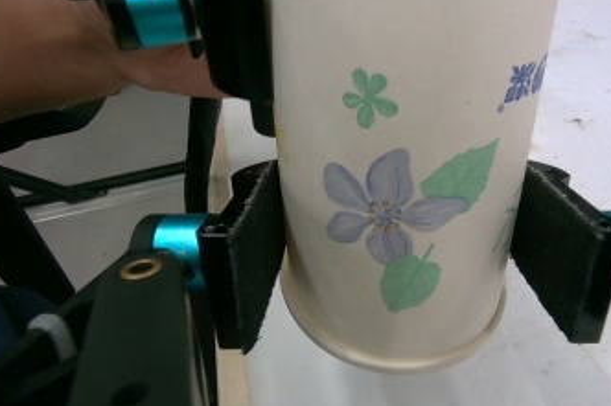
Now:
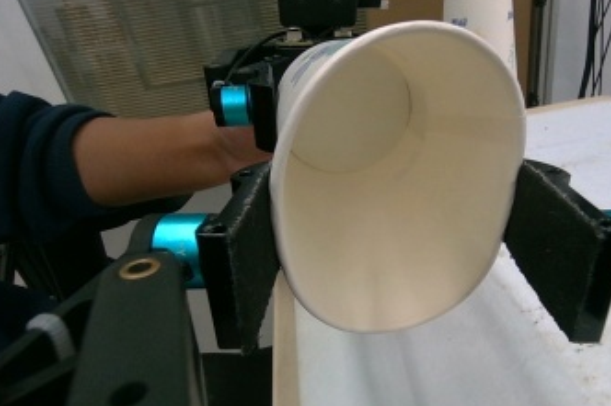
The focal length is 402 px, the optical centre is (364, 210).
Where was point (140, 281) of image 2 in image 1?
on the gripper
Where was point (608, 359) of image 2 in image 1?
hidden
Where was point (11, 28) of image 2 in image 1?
out of view
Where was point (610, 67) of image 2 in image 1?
out of view
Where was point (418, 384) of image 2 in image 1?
hidden
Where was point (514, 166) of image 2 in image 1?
moved
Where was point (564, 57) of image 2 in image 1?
out of view
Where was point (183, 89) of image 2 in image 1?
out of view
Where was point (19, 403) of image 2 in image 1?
on the gripper
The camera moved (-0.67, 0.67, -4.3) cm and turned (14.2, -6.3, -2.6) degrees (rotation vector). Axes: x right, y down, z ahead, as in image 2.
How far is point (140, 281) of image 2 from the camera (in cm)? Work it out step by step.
Same point in image 1: it moves with the camera, so can't triangulate
Depth: about 6.6 cm
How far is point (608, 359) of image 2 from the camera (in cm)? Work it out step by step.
Same point in image 1: hidden, so can't triangulate
Depth: about 20.9 cm
